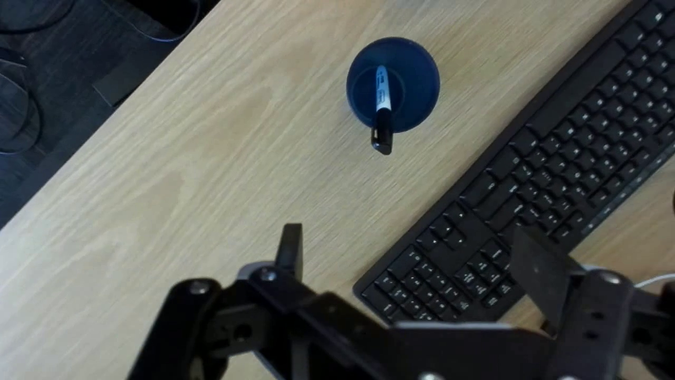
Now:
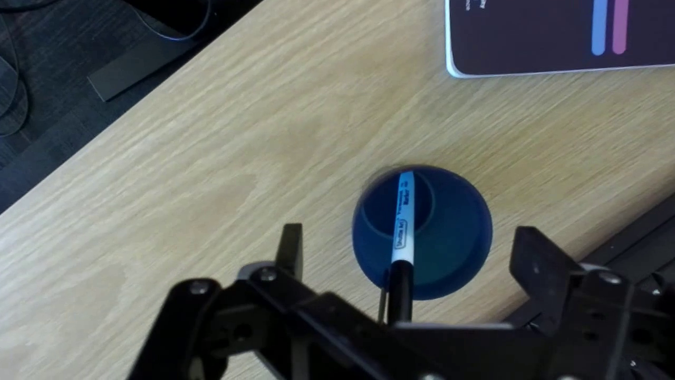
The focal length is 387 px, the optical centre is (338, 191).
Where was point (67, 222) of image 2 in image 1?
[135, 142]
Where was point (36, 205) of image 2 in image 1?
[111, 130]
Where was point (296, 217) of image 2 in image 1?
[306, 115]
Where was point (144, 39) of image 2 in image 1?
[140, 46]
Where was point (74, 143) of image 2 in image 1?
hidden
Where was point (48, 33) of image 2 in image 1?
[51, 52]
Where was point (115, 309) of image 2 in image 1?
[178, 207]
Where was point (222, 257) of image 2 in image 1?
[255, 155]
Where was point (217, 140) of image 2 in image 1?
[241, 63]
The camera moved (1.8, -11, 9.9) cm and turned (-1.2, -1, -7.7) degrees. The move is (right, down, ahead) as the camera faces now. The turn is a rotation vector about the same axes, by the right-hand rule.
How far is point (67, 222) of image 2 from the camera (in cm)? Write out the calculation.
In image 1: (135, 142)
Lens distortion: small
With the camera's turn undone = (135, 142) rotated by (1.2, 1, 7.7) degrees = (152, 108)
Shift in y = 108 - 222 = -114 px
Pixels from centre = 108 - 191 = -83 px
Depth = (focal length · move down - pixels from centre · move ahead) / shift = (387 · (-11) - (-83) · 9.9) / (-114) = (-4257 - (-821.7)) / (-114) = -3435.3 / (-114) = 30.1 cm
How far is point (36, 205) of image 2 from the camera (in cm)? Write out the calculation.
In image 1: (111, 130)
Lens distortion: small
With the camera's turn undone = (111, 130) rotated by (1.2, 1, 7.7) degrees = (130, 93)
Shift in y = 93 - 205 = -112 px
Pixels from centre = 93 - 191 = -98 px
Depth = (focal length · move down - pixels from centre · move ahead) / shift = (387 · (-11) - (-98) · 9.9) / (-112) = (-4257 - (-970.2)) / (-112) = -3286.8 / (-112) = 29.3 cm
